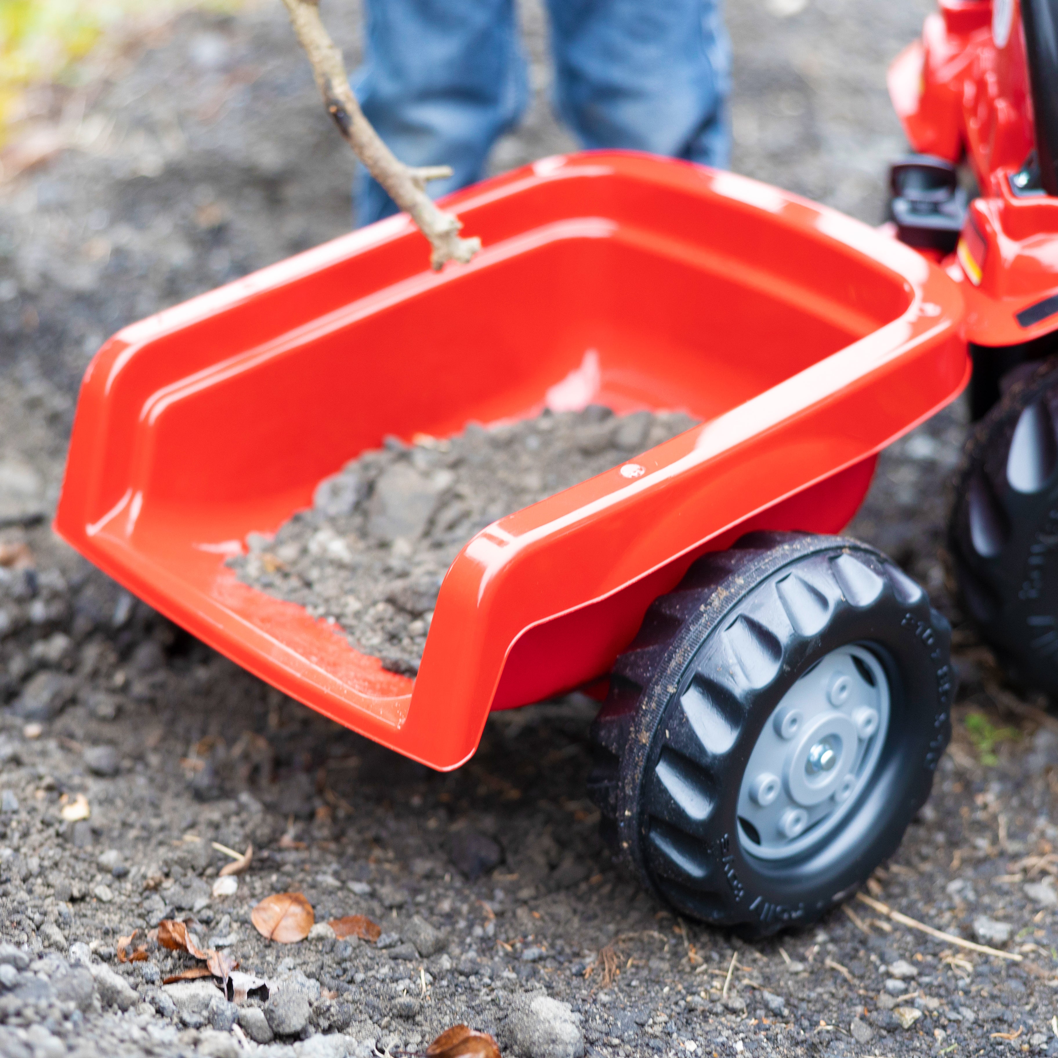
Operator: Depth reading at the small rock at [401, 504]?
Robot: About 46.0 in
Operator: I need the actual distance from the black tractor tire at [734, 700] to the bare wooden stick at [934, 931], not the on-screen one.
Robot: About 9.0 in
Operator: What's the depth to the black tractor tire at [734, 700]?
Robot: About 37.5 in
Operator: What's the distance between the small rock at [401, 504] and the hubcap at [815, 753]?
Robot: About 12.3 in
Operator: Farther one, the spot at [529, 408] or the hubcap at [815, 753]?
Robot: The spot at [529, 408]
